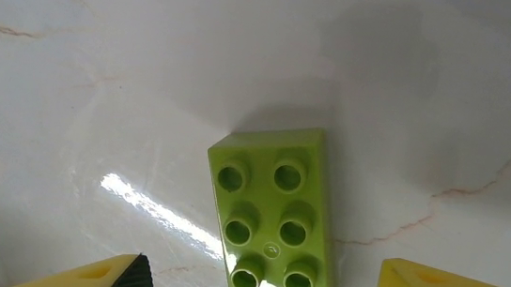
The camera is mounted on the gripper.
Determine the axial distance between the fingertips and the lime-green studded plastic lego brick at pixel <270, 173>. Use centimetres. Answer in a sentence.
The approach depth from the fingertips to the lime-green studded plastic lego brick at pixel <270, 173> is about 1.6cm.

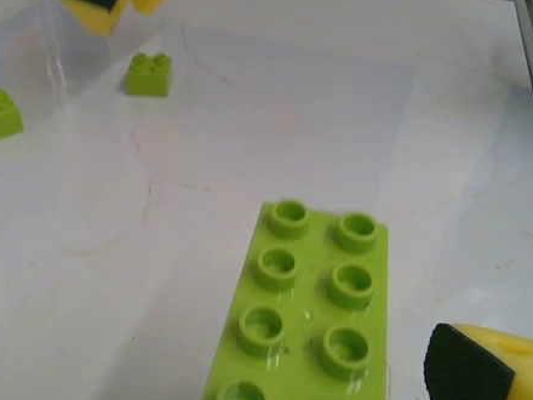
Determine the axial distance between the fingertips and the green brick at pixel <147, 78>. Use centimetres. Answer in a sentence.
The approach depth from the fingertips to the green brick at pixel <147, 78> is about 29.0cm.

